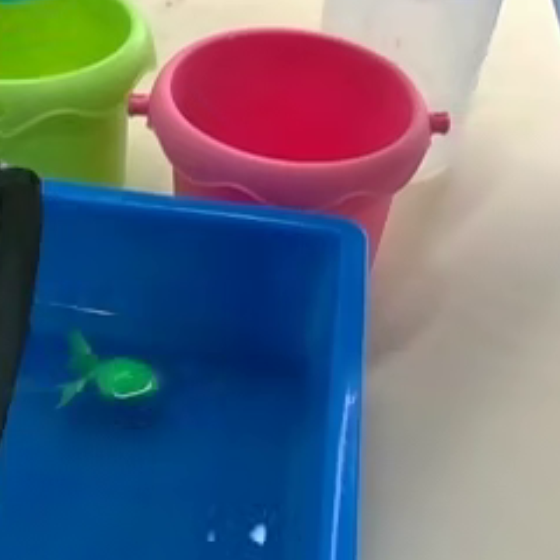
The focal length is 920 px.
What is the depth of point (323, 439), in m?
0.263
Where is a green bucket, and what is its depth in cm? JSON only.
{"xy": [50, 108], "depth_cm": 35.8}
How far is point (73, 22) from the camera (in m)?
0.430
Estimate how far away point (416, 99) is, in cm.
37.2
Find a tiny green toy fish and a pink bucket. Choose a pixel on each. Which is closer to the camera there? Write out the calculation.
Tiny green toy fish: pixel (127, 381), depth ≈ 34.2 cm
Pink bucket: pixel (267, 115), depth ≈ 41.6 cm
Comparison: 34.2 < 41.6
Closer to the camera: tiny green toy fish
